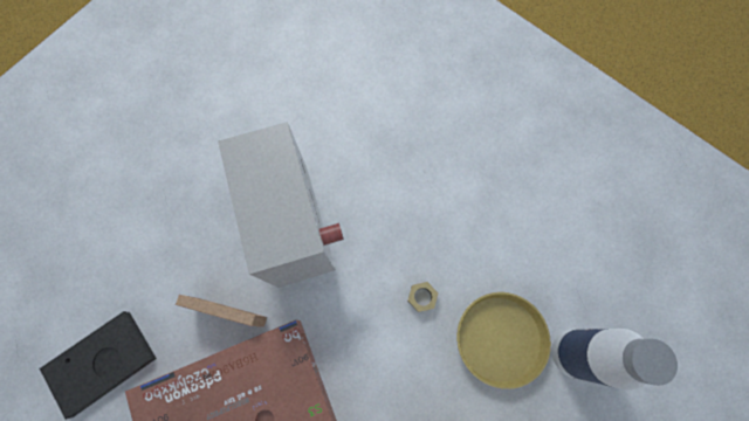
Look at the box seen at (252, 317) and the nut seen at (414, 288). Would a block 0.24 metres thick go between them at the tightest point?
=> No
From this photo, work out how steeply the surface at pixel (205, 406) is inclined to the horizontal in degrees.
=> 0
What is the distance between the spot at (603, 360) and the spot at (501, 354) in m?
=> 0.10
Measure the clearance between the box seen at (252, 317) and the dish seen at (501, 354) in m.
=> 0.18
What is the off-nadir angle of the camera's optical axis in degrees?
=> 15
